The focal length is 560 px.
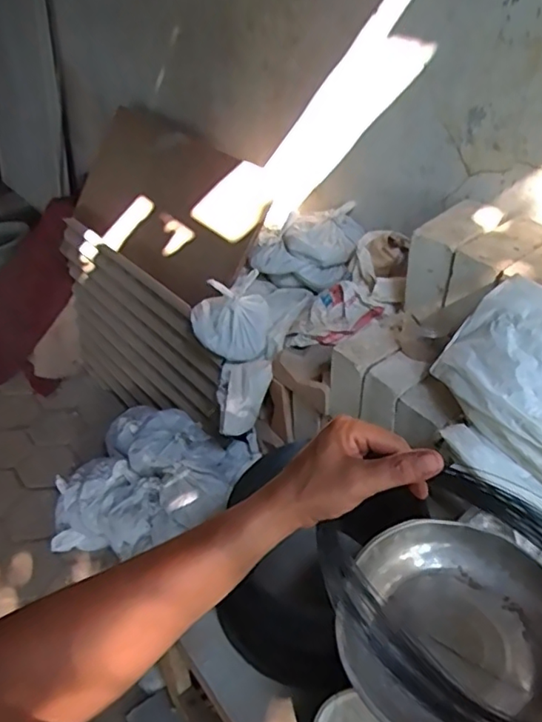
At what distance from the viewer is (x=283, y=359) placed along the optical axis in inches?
54.12

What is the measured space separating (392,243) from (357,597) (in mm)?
999

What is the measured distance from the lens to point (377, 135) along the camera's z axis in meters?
1.407

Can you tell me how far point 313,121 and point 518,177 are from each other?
635 mm

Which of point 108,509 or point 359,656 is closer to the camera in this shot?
point 359,656

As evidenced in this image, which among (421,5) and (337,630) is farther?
(421,5)

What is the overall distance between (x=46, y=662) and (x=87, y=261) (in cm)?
174.1

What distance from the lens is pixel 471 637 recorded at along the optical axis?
23.34 inches

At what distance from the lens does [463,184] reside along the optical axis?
1282mm

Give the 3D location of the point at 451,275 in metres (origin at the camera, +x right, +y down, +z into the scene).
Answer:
(0.358, -0.171, 1.126)

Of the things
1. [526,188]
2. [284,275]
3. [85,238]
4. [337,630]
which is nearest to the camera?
[337,630]

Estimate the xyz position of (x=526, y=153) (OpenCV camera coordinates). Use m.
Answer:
(0.514, -0.417, 1.145)

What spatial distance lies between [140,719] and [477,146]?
1.510m

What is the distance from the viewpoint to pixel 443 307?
116.9cm

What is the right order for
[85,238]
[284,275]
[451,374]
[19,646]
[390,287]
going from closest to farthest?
[19,646]
[451,374]
[390,287]
[284,275]
[85,238]

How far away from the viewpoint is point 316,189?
1659 mm

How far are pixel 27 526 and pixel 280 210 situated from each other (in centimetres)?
130.6

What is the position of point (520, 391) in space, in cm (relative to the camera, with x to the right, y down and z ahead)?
(38.6, 4.7, 87.6)

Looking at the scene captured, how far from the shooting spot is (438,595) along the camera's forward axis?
651 mm

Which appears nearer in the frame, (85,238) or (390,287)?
(390,287)

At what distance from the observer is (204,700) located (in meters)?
1.159

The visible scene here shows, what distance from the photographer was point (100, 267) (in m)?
1.845

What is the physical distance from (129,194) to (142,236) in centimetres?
24.6
